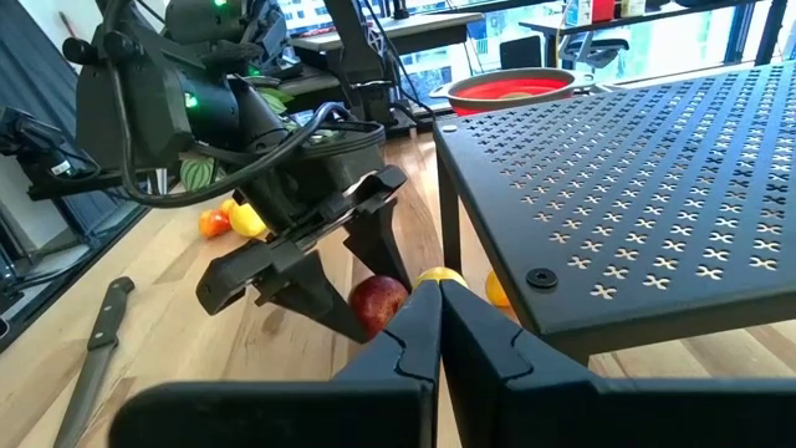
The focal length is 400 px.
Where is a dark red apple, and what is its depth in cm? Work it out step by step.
Position in the image: (377, 298)
Edge pixels: (359, 318), (396, 281)
Span in the image = √((396 - 359)² + (318 - 281)²) = 52 px
Real span ≈ 3.8 cm
Depth = focal length × real span / span in the image = 400 × 3.8 / 52 = 29.2 cm
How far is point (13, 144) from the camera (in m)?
0.76
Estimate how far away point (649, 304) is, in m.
0.12
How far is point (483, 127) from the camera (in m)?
0.27
